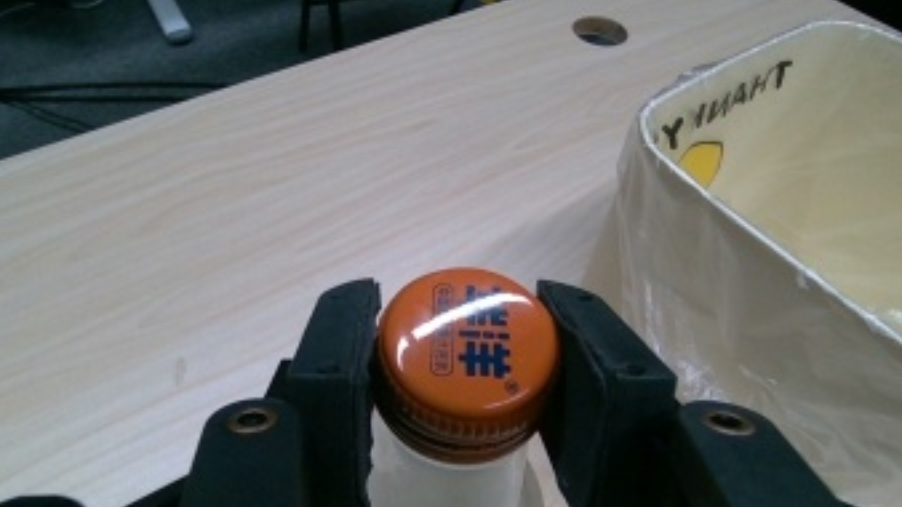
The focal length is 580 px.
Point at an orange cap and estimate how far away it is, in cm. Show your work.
Position in the image: (465, 332)
Edge pixels: (465, 270), (465, 460)
Apparent size = 460 - 270 = 190 px
Real size ~ 3.1 cm
Depth = focal length * real size / apparent size = 580 * 3.1 / 190 = 9.5 cm
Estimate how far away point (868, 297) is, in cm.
30.5
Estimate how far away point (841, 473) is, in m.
0.200
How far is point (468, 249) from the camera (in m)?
0.366
